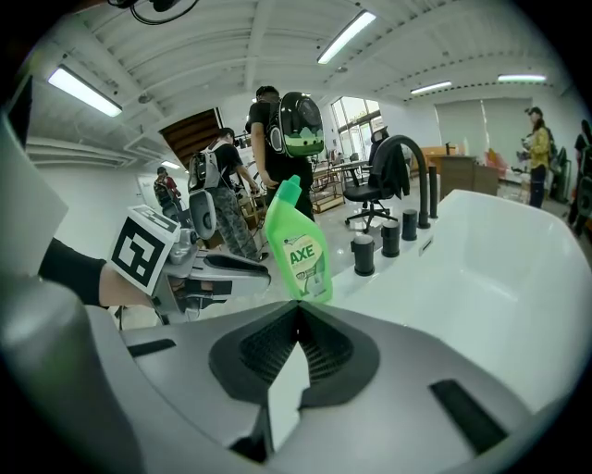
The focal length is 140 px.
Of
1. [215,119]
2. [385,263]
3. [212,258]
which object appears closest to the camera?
[212,258]

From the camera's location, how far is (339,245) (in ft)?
4.752

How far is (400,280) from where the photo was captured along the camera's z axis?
0.254 metres

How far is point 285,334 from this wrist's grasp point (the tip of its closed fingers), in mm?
28

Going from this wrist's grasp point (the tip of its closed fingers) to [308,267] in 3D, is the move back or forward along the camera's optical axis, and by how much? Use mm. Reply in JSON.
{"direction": "forward", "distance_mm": 112}

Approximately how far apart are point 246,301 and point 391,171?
189.1 cm

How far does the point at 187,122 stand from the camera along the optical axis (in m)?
2.037

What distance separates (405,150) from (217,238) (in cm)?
602.7

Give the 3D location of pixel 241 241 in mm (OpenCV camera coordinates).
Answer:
(-593, 70, 1433)

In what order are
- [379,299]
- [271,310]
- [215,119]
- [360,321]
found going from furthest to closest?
[215,119] → [379,299] → [271,310] → [360,321]

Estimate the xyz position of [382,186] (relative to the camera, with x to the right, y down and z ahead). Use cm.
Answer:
(87.6, -49.5, 127.3)

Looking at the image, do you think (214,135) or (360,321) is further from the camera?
(214,135)

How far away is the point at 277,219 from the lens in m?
0.185

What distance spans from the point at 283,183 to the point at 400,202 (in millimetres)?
2635

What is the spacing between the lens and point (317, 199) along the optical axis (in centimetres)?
272.0

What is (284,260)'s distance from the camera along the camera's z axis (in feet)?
0.678

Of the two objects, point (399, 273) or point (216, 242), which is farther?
point (216, 242)

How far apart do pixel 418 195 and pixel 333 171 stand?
1754mm

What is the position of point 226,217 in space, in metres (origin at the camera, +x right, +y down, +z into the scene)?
(-0.717, -0.176, 1.313)

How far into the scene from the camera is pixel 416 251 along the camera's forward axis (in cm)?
30.8

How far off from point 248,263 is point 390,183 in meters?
1.669

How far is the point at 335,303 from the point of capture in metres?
0.255

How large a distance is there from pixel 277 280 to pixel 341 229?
105.2 cm

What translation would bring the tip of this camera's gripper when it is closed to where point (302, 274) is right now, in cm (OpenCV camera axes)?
(1.6, 1.1, 11.3)

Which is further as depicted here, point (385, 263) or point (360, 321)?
point (385, 263)

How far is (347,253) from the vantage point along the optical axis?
1301 mm

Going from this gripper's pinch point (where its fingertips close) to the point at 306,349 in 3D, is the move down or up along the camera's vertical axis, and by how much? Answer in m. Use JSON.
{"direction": "down", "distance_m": 0.033}
